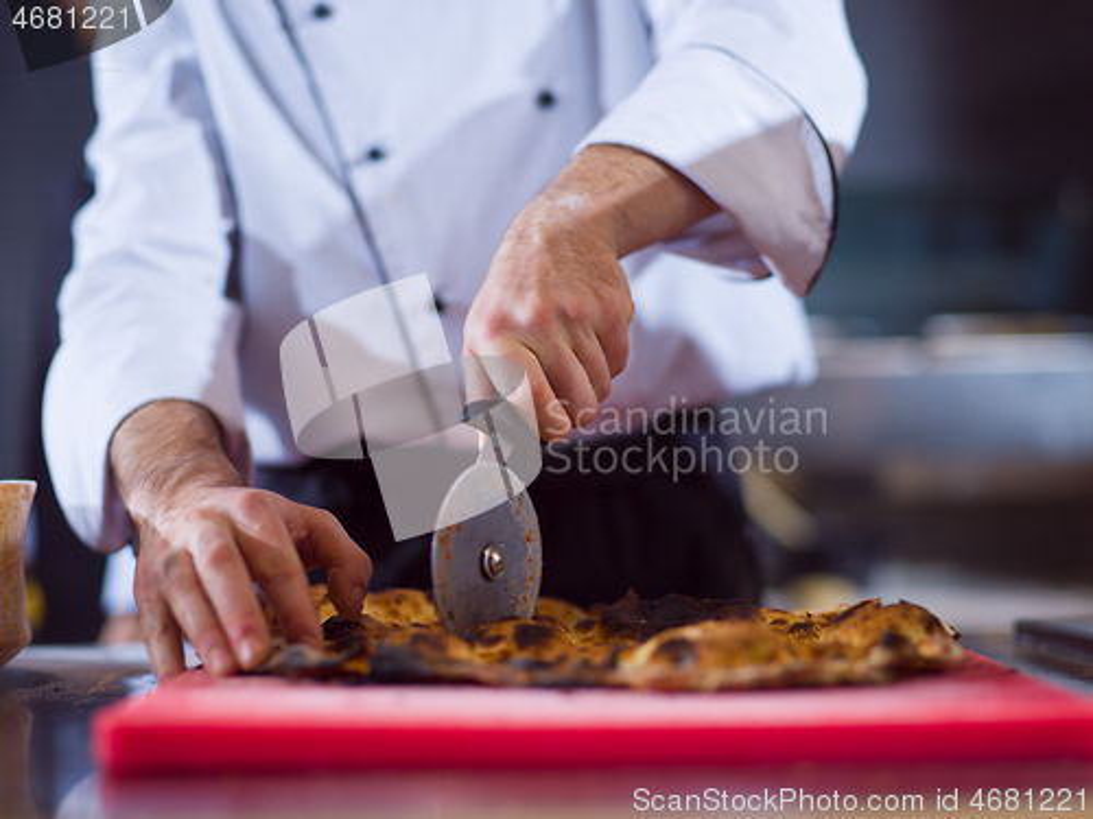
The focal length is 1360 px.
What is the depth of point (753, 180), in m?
0.87
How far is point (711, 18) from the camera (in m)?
0.92
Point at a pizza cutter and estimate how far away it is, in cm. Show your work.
Pixel: (486, 536)
Edges: (484, 623), (495, 394)
Apparent size = sqrt((495 - 484)^2 + (623 - 394)^2) = 229 px
Physical size: about 12.0 cm
Depth = focal length * physical size / apparent size = 1360 * 12.0 / 229 = 71.3 cm
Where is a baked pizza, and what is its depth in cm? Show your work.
Pixel: (621, 645)
Edges: (274, 651), (956, 645)
Apparent size = sqrt((956 - 274)^2 + (651 - 645)^2) = 682 px
Physical size: about 32.5 cm
Depth = focal length * physical size / apparent size = 1360 * 32.5 / 682 = 64.8 cm
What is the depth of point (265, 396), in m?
1.06
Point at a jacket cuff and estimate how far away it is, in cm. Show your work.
Pixel: (735, 162)
Edges: (654, 66), (823, 265)
Apparent size = sqrt((823 - 654)^2 + (265 - 66)^2) = 261 px
Physical size: about 16.8 cm
Depth = focal length * physical size / apparent size = 1360 * 16.8 / 261 = 87.5 cm
